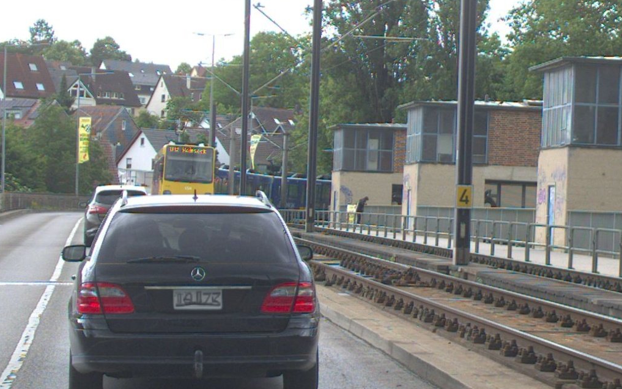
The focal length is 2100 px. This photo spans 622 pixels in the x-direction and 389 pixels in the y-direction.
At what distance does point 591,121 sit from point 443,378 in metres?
42.9

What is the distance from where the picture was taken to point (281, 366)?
13686 mm

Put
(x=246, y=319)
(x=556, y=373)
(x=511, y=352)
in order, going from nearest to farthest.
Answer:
(x=246, y=319)
(x=556, y=373)
(x=511, y=352)

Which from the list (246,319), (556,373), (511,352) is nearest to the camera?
(246,319)

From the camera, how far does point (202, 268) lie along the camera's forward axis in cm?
1375

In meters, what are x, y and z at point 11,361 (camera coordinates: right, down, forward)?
(-2.55, 1.41, 17.87)

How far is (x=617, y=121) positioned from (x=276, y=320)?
45.8m

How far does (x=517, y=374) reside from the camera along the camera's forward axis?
15.7 m

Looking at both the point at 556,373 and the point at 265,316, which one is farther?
the point at 556,373

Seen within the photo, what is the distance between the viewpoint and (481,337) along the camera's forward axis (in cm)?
2009

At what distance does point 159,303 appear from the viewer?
45.1 feet

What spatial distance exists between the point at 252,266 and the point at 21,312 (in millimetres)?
10522

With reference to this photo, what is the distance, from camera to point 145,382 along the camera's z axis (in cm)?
1397

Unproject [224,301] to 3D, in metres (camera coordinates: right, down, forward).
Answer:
(-0.56, 0.69, 13.64)

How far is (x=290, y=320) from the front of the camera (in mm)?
13813

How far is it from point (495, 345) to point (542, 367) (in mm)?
2221

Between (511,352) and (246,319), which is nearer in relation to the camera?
(246,319)

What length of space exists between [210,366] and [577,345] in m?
6.86

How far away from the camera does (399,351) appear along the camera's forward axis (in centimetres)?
1888

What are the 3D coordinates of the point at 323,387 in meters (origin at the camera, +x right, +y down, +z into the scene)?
(0.09, 1.33, 14.56)

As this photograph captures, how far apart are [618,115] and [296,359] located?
46.0 meters

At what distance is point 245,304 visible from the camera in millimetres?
13647
